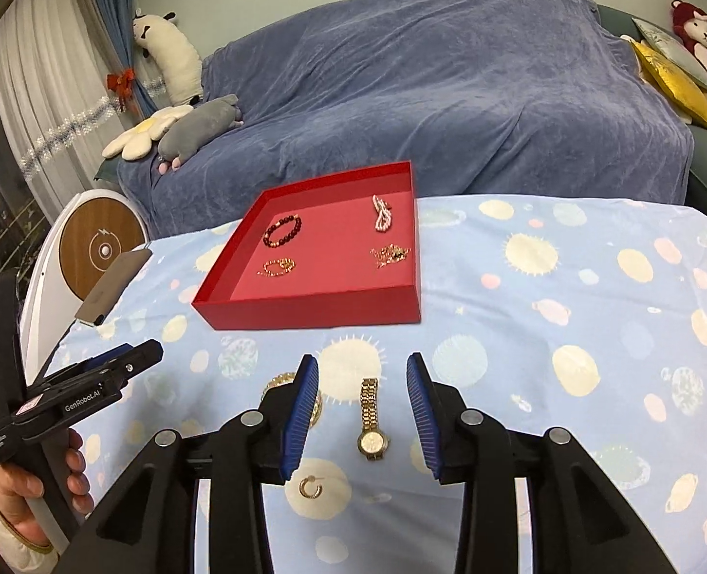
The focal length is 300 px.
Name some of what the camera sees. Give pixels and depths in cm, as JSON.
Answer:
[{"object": "sofa", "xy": [458, 88], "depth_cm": 78.1}]

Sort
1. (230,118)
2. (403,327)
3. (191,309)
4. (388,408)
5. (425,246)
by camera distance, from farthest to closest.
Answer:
(230,118) > (191,309) > (425,246) > (403,327) > (388,408)

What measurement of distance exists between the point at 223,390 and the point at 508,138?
81.7cm

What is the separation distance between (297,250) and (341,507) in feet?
1.02

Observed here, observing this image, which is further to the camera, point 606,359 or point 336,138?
point 336,138

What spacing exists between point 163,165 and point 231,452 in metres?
1.40

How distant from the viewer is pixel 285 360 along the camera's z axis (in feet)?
0.90

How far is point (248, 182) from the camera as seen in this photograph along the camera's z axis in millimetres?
908

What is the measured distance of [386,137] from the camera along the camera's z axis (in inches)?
28.90

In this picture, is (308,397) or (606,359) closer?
(308,397)

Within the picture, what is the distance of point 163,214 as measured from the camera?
42.01 inches

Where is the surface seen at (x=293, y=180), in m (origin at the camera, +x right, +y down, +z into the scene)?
(-0.184, -0.325, 0.865)

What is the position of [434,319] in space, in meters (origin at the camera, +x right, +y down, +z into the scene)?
(0.073, 0.030, 0.264)

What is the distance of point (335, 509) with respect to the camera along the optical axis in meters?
0.17

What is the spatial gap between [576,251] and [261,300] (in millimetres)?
338

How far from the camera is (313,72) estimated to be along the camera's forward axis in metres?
1.00

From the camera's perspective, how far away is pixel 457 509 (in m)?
0.15

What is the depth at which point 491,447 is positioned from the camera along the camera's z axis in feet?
0.21
